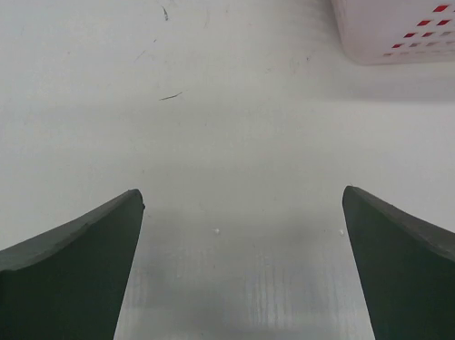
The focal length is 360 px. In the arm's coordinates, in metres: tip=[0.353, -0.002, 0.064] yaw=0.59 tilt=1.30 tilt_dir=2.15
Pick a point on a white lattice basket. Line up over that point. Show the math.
White lattice basket: pixel (426, 15)
Where the gripper would land: (239, 224)
Gap right in the image ≈ 0.091 m
Gap up in the image ≈ 0.092 m
Image right, in the arm's axes = (cos(yaw), sin(yaw)) = (cos(0.59), sin(0.59)) = (0.831, 0.556)
Image up, in the arm's axes = (-sin(yaw), cos(yaw)) = (-0.556, 0.831)
Move = gap right × image right + gap up × image up = 0.091 × (0.831, 0.556) + 0.092 × (-0.556, 0.831) = (0.024, 0.127) m
Target = tip + move = (0.353, -0.002) + (0.024, 0.127) = (0.377, 0.125) m
Length of the move = √(0.024² + 0.127²) = 0.129 m
Lined up before the move (within 0.02 m)? 0.129 ≥ 0.02, so no
